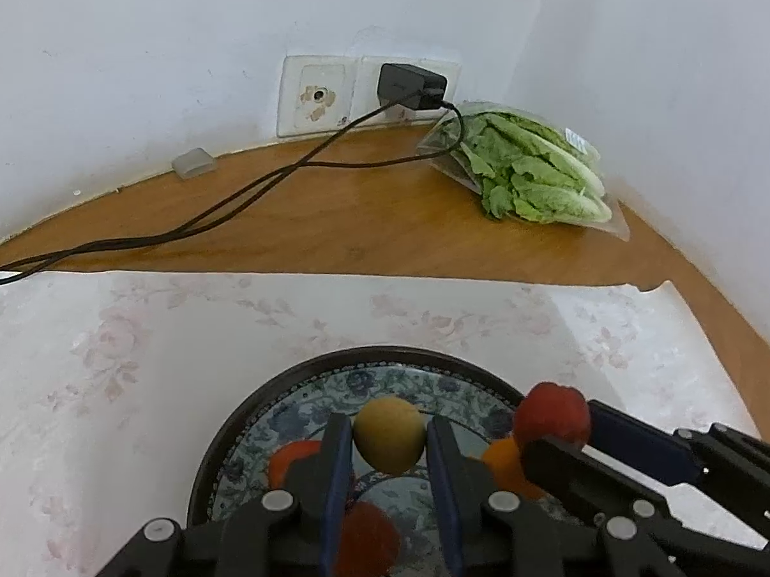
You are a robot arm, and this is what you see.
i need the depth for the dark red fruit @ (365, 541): 4.7 inches, roughly.
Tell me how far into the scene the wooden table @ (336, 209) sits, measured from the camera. That's 11.7 inches.
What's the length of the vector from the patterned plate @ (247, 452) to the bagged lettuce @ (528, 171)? It comes to 13.4 inches.
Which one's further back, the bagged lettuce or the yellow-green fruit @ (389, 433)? The bagged lettuce, I'd say.
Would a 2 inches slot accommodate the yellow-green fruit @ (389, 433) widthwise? Yes.
